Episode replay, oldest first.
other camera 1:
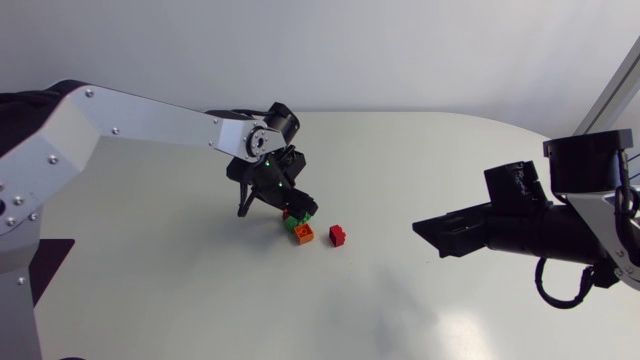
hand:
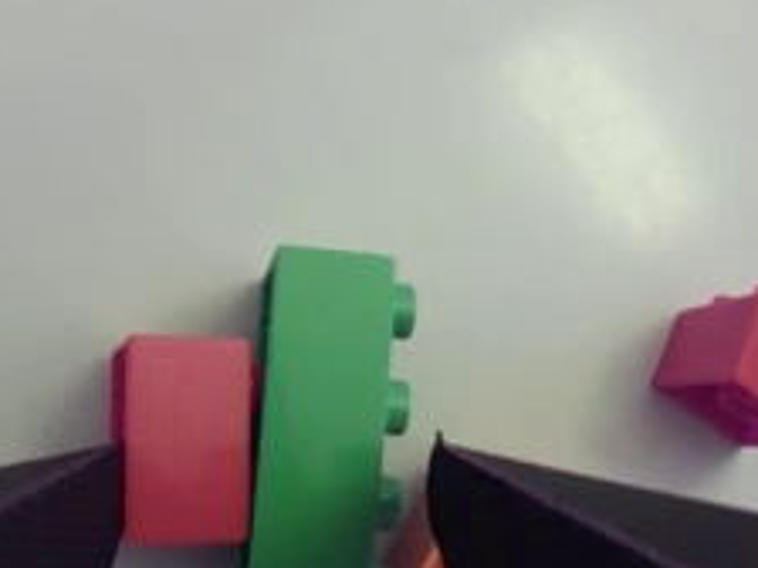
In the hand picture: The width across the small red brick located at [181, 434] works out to 2.2 centimeters.
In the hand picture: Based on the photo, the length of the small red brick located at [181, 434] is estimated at 3.5 centimeters.
